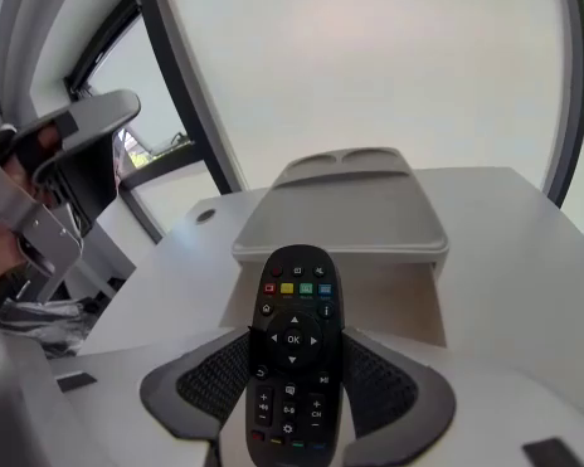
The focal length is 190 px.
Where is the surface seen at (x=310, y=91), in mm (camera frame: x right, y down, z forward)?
(65, -521, 601)

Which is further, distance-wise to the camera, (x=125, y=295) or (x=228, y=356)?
(x=125, y=295)

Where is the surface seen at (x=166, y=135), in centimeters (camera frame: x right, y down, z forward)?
(-79.5, -62.4, 100.9)

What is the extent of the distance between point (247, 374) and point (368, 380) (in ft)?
0.200

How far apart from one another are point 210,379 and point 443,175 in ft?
1.641

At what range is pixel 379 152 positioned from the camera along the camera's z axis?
0.291 metres

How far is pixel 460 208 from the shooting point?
0.258m

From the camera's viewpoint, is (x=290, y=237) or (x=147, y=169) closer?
(x=290, y=237)

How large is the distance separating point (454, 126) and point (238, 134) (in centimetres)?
88.9

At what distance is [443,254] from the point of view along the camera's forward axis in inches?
4.68

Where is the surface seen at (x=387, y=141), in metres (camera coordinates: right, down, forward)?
(0.368, -0.359, 0.652)

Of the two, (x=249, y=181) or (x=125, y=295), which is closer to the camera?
(x=125, y=295)

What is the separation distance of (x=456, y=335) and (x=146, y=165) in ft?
4.508

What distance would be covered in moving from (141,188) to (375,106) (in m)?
1.435

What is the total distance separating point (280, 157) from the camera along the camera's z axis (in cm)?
80.9

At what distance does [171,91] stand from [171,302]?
0.824 m

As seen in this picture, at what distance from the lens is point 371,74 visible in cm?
51.5

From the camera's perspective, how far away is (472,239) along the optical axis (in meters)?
0.206

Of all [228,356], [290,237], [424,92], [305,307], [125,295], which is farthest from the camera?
[424,92]

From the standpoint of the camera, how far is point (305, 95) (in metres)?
0.615

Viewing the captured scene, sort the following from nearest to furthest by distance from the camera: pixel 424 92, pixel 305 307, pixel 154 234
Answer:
1. pixel 305 307
2. pixel 424 92
3. pixel 154 234

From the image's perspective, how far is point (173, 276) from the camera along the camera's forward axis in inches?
12.72

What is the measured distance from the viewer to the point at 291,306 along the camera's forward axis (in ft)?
0.316
